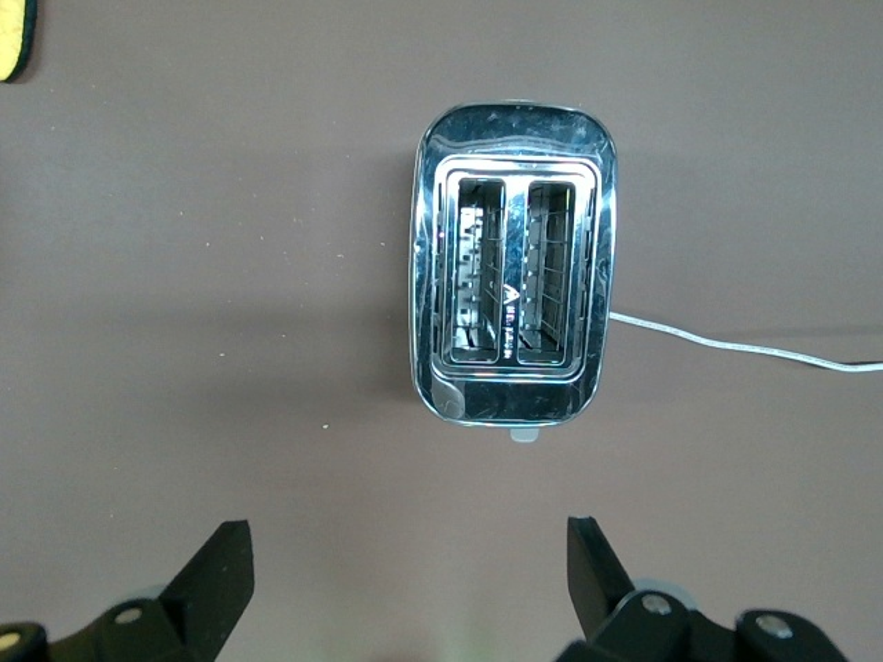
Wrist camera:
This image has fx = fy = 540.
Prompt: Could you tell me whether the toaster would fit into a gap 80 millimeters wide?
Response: No.

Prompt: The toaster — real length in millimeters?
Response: Roughly 247 millimeters.

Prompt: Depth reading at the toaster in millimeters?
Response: Roughly 407 millimeters.

